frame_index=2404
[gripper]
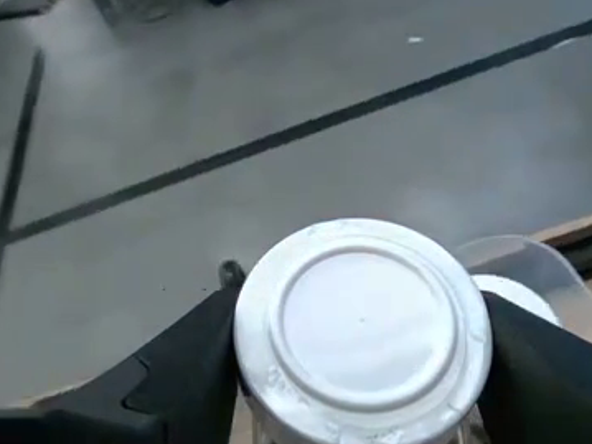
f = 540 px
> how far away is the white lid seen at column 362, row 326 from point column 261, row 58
About 220 centimeters
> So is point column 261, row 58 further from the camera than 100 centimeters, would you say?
Yes
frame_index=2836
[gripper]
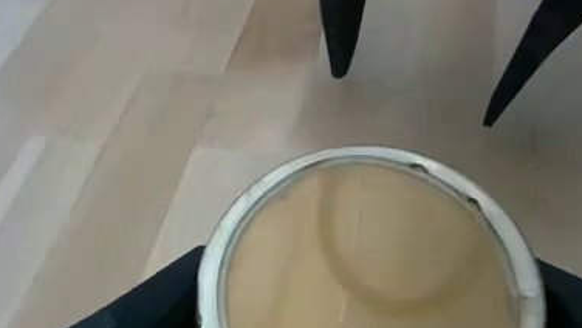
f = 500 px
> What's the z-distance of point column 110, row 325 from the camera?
About 7 centimeters
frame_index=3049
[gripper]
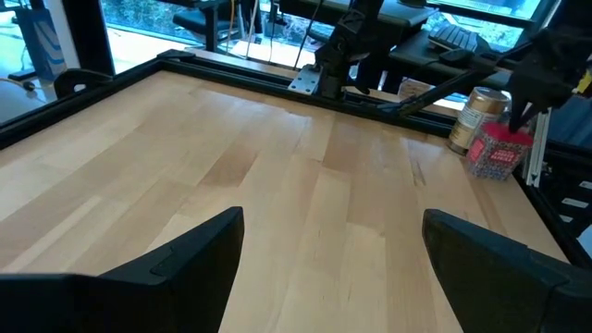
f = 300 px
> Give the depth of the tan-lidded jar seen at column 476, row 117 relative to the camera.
About 50 centimeters
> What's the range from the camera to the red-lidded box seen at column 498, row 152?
About 47 centimeters
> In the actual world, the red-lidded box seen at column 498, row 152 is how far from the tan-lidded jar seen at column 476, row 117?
About 7 centimeters
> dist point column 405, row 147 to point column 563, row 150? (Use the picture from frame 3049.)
About 34 centimeters
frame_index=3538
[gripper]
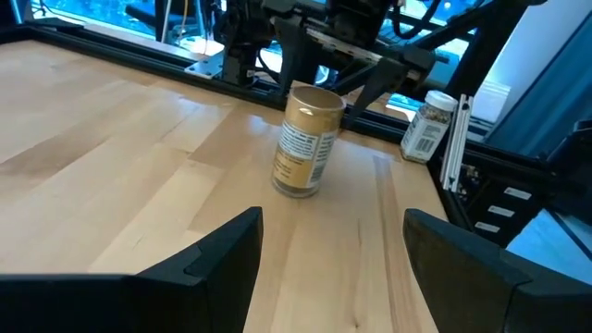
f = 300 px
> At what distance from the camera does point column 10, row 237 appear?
About 22 centimeters
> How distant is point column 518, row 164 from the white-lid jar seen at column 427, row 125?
About 23 centimeters
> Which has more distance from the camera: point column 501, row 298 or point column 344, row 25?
Point column 344, row 25
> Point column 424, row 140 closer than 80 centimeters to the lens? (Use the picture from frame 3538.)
Yes
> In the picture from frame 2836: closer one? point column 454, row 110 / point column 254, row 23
Point column 454, row 110
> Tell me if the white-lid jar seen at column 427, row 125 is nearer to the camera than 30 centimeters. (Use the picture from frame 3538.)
No
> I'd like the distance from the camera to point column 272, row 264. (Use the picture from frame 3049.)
About 30 centimeters
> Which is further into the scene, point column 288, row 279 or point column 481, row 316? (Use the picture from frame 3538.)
Point column 288, row 279
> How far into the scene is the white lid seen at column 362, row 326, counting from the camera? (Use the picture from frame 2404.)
About 9 centimeters
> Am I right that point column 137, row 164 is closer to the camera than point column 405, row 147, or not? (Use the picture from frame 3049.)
Yes
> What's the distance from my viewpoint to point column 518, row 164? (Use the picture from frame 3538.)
About 54 centimeters
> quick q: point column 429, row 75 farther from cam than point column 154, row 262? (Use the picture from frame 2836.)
Yes
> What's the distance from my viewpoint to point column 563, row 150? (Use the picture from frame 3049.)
About 59 centimeters
